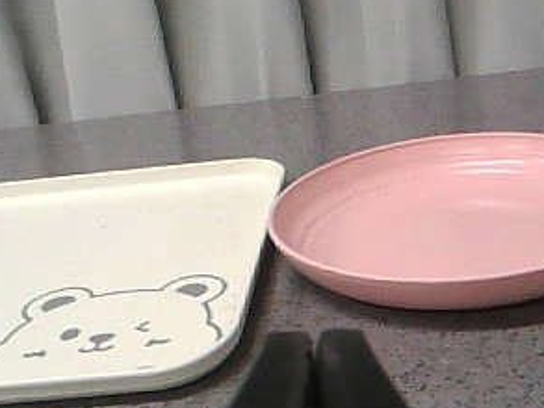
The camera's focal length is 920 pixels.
> Which has more distance from the camera: the spot at pixel (127, 301) or the spot at pixel (390, 180)?
The spot at pixel (390, 180)
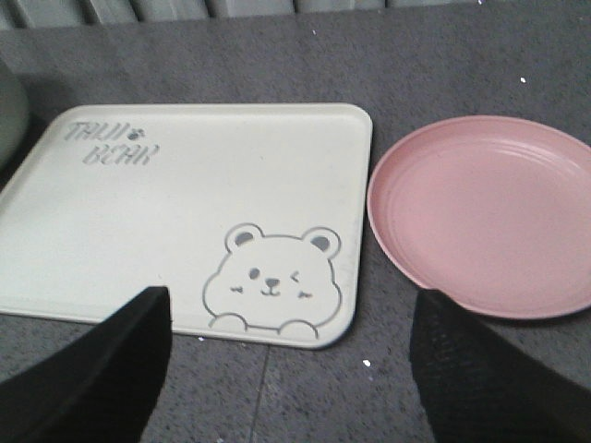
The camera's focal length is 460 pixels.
> Which has more distance from the camera: the spot at pixel (505, 188) or the spot at pixel (496, 398)?
The spot at pixel (505, 188)
